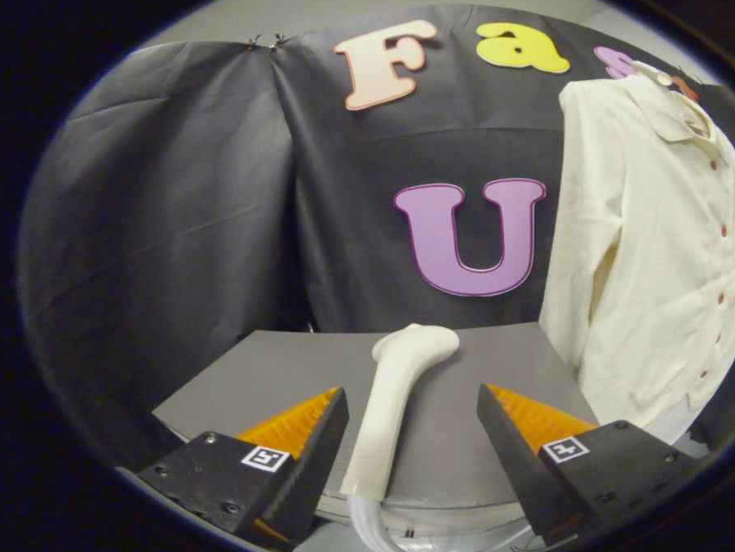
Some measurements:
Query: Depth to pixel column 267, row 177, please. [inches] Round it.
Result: 23in
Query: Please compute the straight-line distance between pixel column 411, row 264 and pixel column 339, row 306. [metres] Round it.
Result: 0.23m
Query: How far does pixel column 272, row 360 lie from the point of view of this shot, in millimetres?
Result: 452mm
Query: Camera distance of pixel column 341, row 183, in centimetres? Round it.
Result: 64cm
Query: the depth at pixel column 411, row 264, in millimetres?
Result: 666mm
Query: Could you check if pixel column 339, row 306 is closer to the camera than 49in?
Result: yes
